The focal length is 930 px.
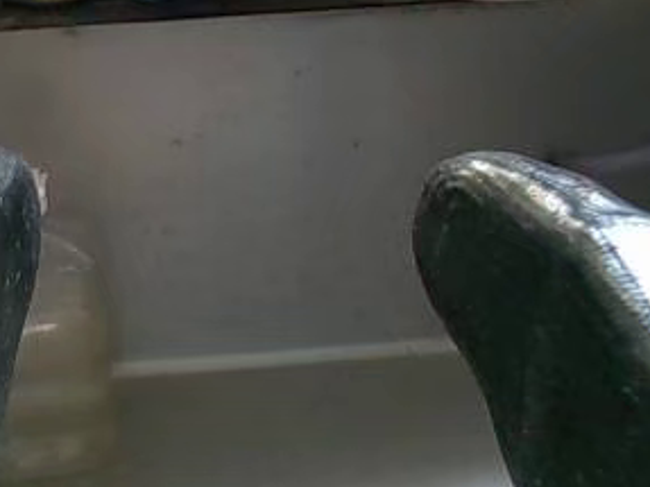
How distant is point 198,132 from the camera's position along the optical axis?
0.493m

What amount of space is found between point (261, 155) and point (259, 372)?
14.5cm

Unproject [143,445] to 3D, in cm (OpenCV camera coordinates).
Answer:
(-10.4, 11.4, 52.4)

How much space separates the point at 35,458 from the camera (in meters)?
0.492

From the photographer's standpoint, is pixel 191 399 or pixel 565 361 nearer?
pixel 565 361

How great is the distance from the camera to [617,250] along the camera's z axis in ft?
0.243

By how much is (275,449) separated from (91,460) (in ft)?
0.337

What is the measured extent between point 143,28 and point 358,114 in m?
0.130

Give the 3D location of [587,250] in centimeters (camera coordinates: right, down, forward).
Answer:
(2.0, 0.0, 7.5)

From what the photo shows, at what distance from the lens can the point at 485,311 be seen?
9.4cm

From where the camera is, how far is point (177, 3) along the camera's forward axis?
1.496 ft

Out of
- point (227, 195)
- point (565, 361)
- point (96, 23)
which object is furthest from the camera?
point (227, 195)

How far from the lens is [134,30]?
0.456 meters

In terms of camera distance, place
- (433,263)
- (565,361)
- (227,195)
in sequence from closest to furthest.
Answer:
(565,361) → (433,263) → (227,195)

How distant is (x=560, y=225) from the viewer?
3.10 inches

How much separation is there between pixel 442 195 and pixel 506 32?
426 mm

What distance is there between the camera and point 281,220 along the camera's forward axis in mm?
533

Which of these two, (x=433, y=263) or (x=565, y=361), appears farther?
(x=433, y=263)

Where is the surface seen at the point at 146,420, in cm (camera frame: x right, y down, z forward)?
(-10.6, 10.4, 54.0)

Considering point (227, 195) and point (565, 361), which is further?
point (227, 195)

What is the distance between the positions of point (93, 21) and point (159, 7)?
0.035 metres

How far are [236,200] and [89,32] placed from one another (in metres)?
0.130

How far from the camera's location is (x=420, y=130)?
523 mm
